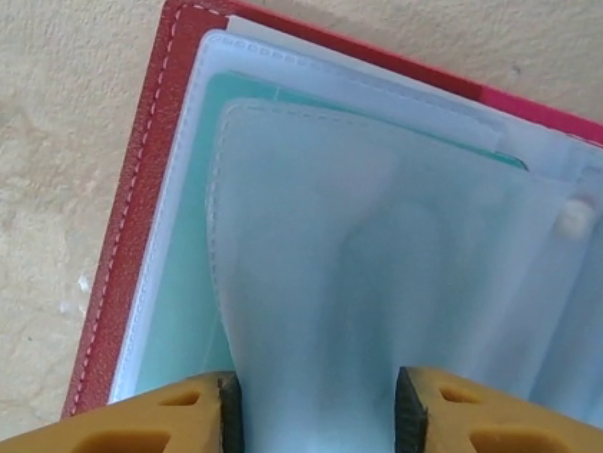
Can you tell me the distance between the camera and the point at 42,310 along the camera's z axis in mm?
128

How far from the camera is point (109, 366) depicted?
0.12m

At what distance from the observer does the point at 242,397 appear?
0.10 metres

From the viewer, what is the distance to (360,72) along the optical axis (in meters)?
0.09

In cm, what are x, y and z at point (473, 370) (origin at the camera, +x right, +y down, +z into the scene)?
(2.8, 2.4, 9.3)

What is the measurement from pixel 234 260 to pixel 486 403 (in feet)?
0.14

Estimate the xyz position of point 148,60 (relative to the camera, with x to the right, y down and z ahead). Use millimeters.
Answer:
(-30, -32, 108)

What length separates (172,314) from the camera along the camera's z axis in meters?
0.10

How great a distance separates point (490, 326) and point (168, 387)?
51mm

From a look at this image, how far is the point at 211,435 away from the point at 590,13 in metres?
0.09

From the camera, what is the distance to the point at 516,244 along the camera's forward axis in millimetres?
89

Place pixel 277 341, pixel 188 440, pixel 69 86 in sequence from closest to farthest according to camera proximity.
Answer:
pixel 188 440
pixel 277 341
pixel 69 86

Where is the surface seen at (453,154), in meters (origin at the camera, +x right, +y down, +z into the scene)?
(0.023, -0.011, 0.086)

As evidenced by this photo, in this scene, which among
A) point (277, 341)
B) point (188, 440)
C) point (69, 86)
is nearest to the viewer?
point (188, 440)

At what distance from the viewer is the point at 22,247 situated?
0.12 m

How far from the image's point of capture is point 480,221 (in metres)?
0.09

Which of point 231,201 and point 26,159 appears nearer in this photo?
point 231,201

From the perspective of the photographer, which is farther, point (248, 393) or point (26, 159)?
point (26, 159)

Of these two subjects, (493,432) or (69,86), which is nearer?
(493,432)

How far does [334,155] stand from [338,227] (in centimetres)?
1.1

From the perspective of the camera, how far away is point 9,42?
0.374ft

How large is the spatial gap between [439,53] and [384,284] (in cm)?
4.1

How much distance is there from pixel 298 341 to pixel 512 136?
0.05 metres
